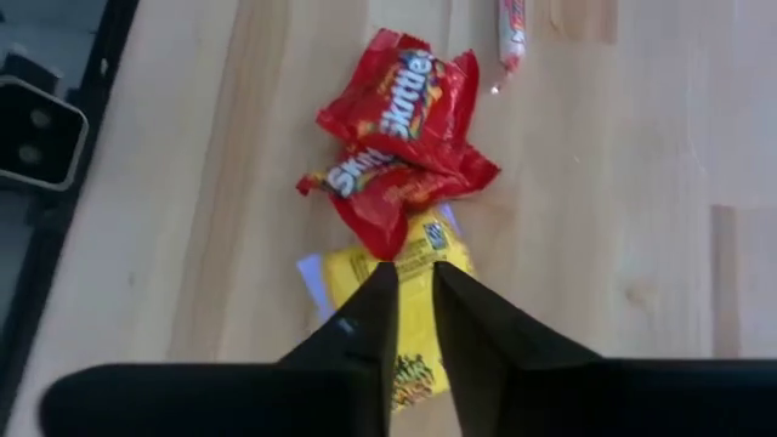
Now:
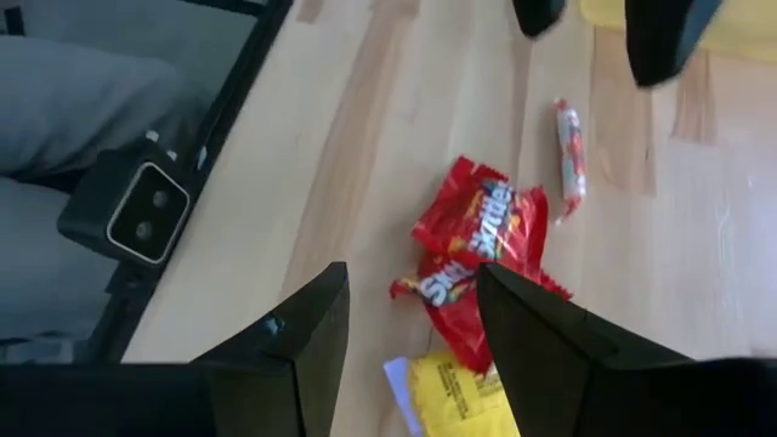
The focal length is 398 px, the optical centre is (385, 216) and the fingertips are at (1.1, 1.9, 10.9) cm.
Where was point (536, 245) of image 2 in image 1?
[463, 118]
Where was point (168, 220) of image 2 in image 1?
[60, 141]
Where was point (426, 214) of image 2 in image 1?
[336, 101]
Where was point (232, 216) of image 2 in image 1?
[140, 130]
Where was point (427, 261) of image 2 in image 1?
[343, 151]
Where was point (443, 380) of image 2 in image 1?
[356, 272]
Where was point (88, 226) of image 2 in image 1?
out of view
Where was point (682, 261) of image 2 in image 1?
[640, 115]
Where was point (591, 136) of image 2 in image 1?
out of view
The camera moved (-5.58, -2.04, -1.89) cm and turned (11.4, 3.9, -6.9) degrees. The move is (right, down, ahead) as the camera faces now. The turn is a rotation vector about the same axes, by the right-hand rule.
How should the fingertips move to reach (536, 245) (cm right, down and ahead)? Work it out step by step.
Same point in image 1: (463, 118)
Lens distortion: small
With the camera's turn undone = (463, 118) rotated by (-11.4, -3.9, 6.9) degrees = (440, 208)
Parallax in x = 440 − 536 = -96 px
Pixels from centre = 440 − 385 = 55 px
Depth = (focal length × move right − pixels from centre × move ahead) / parallax = (398 × (-5.58) − 55 × (-1.89)) / (-96) = (-2220.84 − (-103.95)) / (-96) = -2116.89 / (-96) = 22.1 cm
Right of the camera = (x − centre x) × depth / focal length = (536 − 385) × 22.1 / 398 = 8.4 cm
Down from the camera = (y − centre y) × depth / focal length = (245 − 216) × 22.1 / 398 = 1.6 cm
Offset = (right, down, depth) − fingertips = (8.4, 1.6, 22.1) − (1.1, 1.9, 10.9) = (7.3, -0.3, 11.2) cm
Would closing now pinch that exact spot? no
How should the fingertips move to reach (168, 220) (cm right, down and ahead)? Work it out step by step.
Same point in image 1: (60, 141)
Lens distortion: small
With the camera's turn undone = (60, 141) rotated by (-11.4, -3.9, 6.9) degrees = (30, 178)
Parallax in x = 30 − 168 = -138 px
Pixels from centre = 30 − 385 = -355 px
Depth = (focal length × move right − pixels from centre × move ahead) / parallax = (398 × (-5.58) − (-355) × (-1.89)) / (-138) = (-2220.84 − 670.95) / (-138) = -2891.79 / (-138) = 21.0 cm
Right of the camera ≈ -11.7 cm
Down from the camera ≈ 0.2 cm
Offset = (right, down, depth) − fingertips = (-11.7, 0.2, 21.0) − (1.1, 1.9, 10.9) = (-12.8, -1.7, 10.1) cm
Would closing now pinch that exact spot? no
